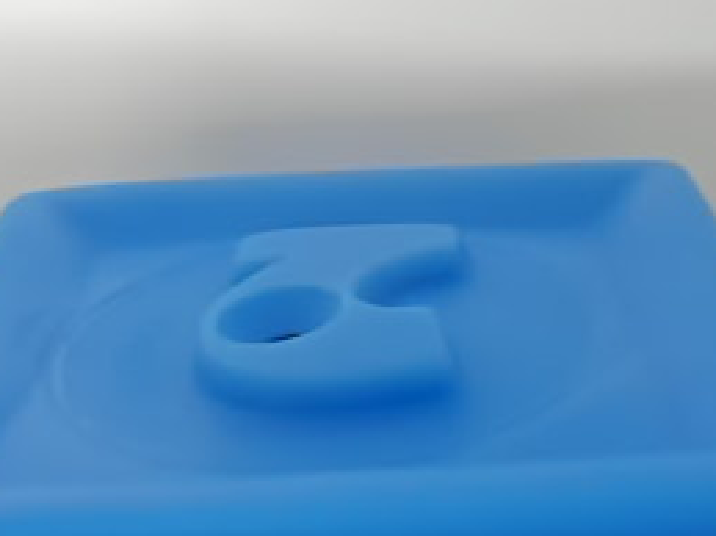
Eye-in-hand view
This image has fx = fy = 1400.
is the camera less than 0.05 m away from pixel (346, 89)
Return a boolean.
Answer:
False
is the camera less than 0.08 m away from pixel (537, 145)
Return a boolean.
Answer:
False
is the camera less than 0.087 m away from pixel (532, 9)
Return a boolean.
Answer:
False
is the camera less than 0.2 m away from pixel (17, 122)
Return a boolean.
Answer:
True
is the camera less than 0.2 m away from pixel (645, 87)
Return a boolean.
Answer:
True
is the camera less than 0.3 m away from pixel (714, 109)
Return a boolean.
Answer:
True
